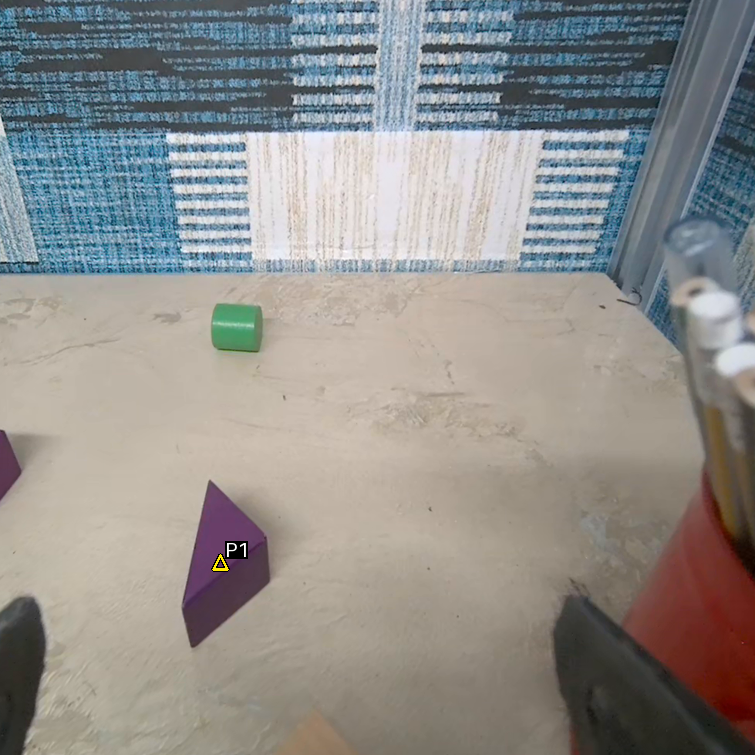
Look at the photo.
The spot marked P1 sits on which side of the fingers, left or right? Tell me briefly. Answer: To line up with the spot marked P1, the gripper must shift left.
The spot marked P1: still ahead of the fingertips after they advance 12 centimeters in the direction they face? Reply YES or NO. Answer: NO.
